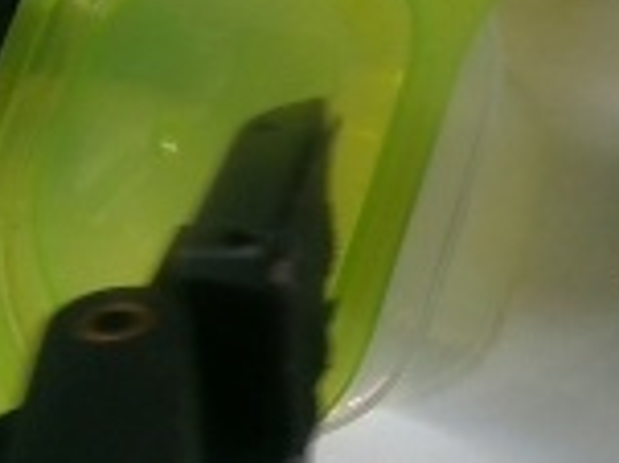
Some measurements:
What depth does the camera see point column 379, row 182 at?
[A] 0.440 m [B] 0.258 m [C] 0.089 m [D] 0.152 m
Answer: [C] 0.089 m
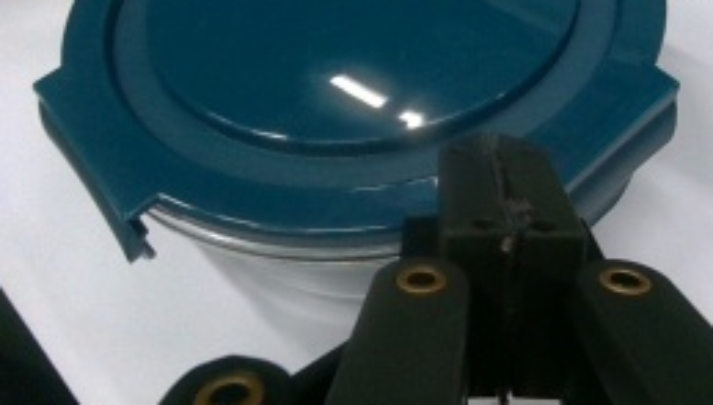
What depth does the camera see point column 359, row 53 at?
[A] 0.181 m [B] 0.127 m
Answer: [B] 0.127 m
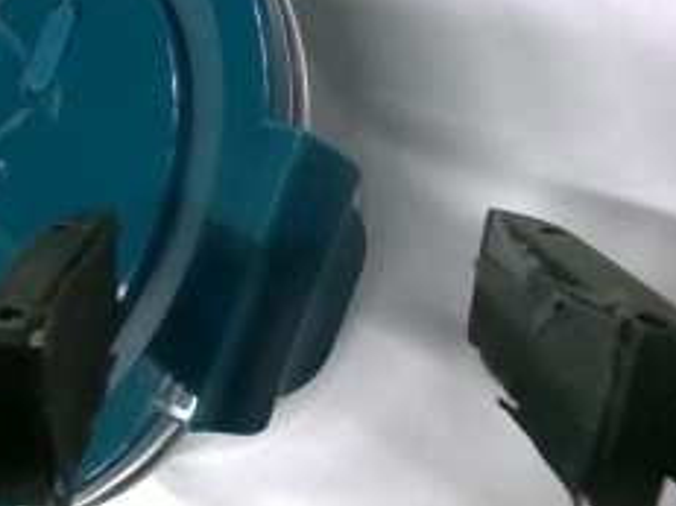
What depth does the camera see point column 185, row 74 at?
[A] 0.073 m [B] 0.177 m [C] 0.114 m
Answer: [C] 0.114 m
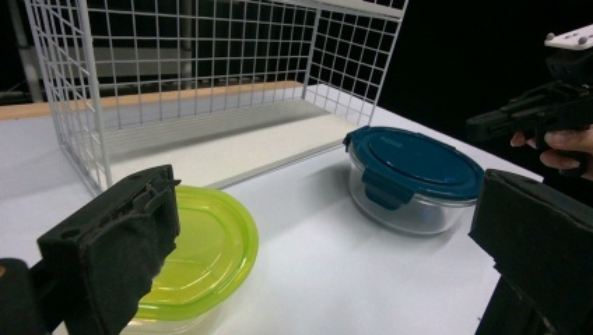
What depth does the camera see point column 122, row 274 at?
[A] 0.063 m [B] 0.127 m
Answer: [A] 0.063 m
